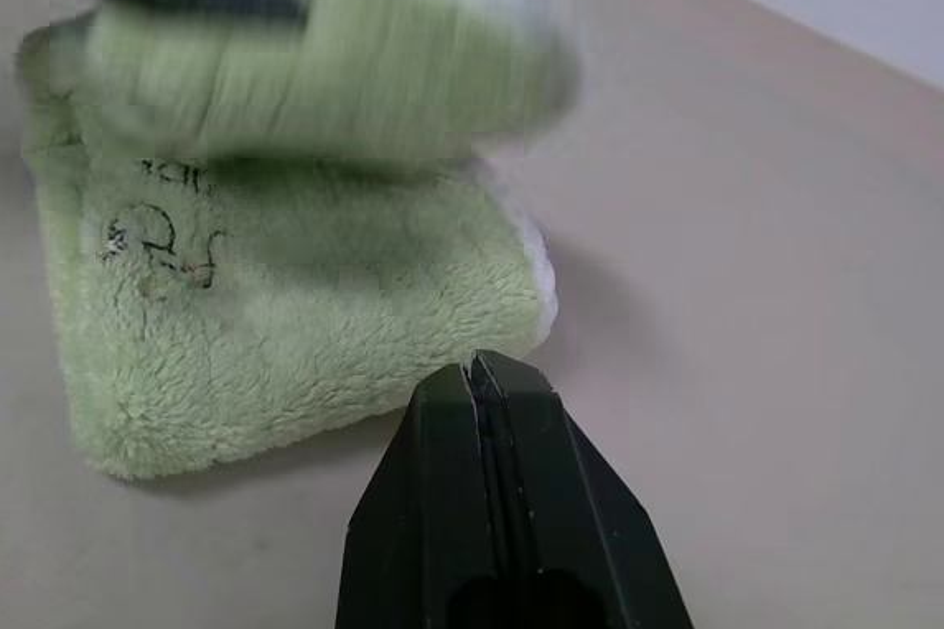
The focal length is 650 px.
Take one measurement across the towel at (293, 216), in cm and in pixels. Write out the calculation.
Actual size ~ 11.0 cm
Opposite edges: (46, 260), (488, 182)
Size in the image = sqrt((488 - 46)**2 + (260 - 182)**2) = 449 px
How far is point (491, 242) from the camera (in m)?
0.162
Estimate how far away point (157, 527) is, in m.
0.138
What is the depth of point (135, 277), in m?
0.142
